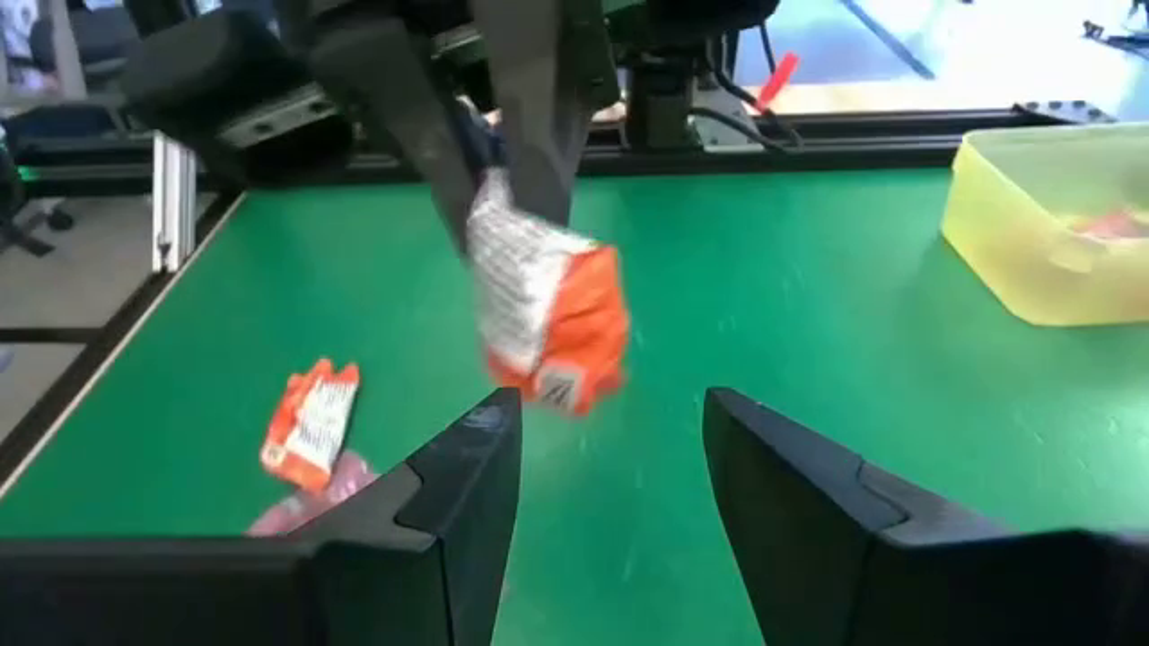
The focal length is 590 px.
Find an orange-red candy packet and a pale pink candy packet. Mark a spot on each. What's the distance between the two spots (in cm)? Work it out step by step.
Orange-red candy packet: at (552, 304), depth: about 11.1 cm
Pale pink candy packet: at (300, 501), depth: about 26.9 cm
Offset in the image plane: about 15.0 cm
Depth offset = 26.9 - 11.1 = 15.8 cm
Distance = sqrt(offset in the image plane^2 + depth offset^2) = sqrt(15.0^2 + 15.8^2) = 21.8 cm
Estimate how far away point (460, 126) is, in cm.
15.5
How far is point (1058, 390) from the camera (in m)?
0.307
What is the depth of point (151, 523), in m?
0.267
